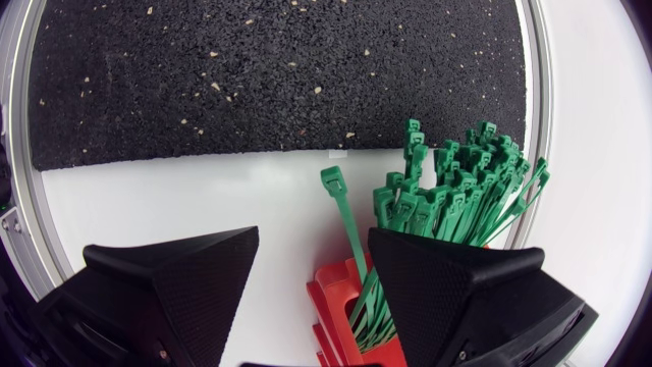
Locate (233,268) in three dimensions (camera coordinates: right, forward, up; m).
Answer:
(-0.033, 0.083, -0.039)

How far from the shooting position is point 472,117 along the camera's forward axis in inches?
7.64

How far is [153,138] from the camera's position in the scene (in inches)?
4.68

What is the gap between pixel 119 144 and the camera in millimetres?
111

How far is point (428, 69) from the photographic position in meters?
0.164

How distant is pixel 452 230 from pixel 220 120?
151mm

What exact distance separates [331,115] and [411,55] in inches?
3.35

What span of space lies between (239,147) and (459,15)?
0.789 feet

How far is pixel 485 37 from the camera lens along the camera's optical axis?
0.580 ft

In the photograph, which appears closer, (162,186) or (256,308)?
(162,186)

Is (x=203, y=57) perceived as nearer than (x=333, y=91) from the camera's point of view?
Yes

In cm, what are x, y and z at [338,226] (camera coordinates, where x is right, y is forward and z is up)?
(1.9, 19.0, -4.6)

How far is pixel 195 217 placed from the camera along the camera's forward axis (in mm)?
151

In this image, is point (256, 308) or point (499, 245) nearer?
point (256, 308)

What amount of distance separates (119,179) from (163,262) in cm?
13.3

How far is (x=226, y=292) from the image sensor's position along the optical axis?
0.251ft

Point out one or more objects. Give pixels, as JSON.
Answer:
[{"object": "single tie", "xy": [344, 211]}]

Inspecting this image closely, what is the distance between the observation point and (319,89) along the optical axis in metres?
0.144
